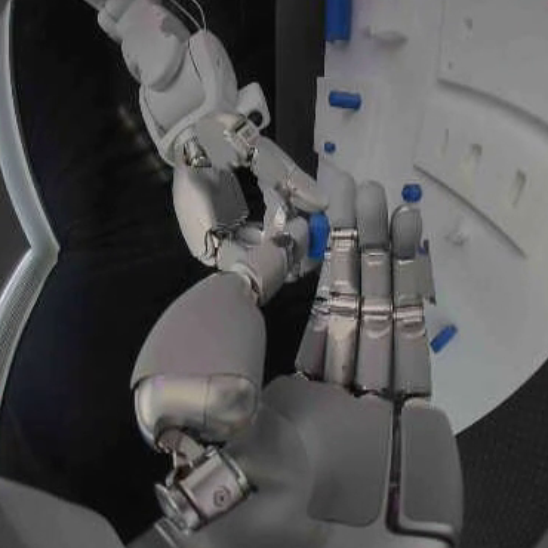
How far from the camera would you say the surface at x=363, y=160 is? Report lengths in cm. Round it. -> Somewhere near 22 cm.
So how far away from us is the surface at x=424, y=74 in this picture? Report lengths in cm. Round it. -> The camera is 11 cm from the surface at x=424, y=74.
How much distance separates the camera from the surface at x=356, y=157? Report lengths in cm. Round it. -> Around 23 cm.
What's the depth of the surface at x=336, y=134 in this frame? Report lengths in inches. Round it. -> Approximately 10 in.
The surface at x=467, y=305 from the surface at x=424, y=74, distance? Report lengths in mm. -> approx 163 mm
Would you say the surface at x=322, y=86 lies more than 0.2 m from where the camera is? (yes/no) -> yes
